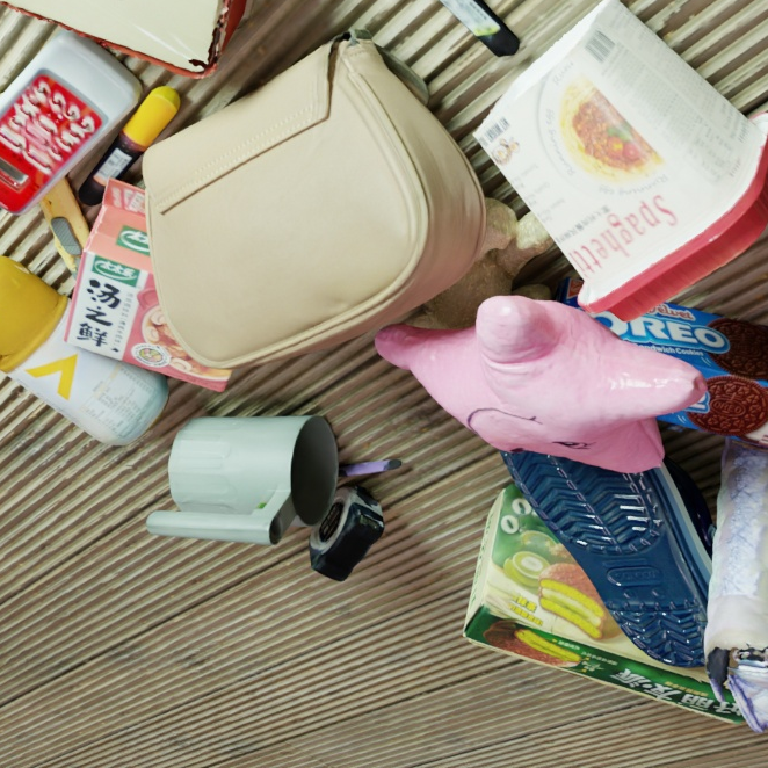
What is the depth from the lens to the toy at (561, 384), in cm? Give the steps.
Edge pixels: (387, 328), (662, 464)
Real size across the view ≈ 17.1 cm
Apparent size = √((662 - 387)² + (464 - 328)²) = 307 px
Focal length ≈ 1060 px
Distance from the camera = focal length · real size / apparent size = 1060 · 17.1 / 307 = 59.0 cm
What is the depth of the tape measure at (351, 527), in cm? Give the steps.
Edge pixels: (371, 494), (320, 574)
Real size across the view ≈ 7.7 cm
Apparent size = √((371 - 320)² + (574 - 494)²) = 95 px
Distance from the camera = focal length · real size / apparent size = 1060 · 7.7 / 95 = 85.9 cm
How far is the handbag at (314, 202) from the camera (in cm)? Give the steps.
Edge pixels: (160, 306), (451, 135)
Real size across the view ≈ 18.9 cm
Apparent size = √((451 - 160)² + (306 - 135)²) = 338 px
Distance from the camera = focal length · real size / apparent size = 1060 · 18.9 / 338 = 59.3 cm
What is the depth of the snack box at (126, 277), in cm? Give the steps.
Edge pixels: (67, 320), (231, 372)
Real size across the view ≈ 11.3 cm
Apparent size = √((231 - 67)² + (372 - 320)²) = 172 px
Distance from the camera = focal length · real size / apparent size = 1060 · 11.3 / 172 = 69.6 cm
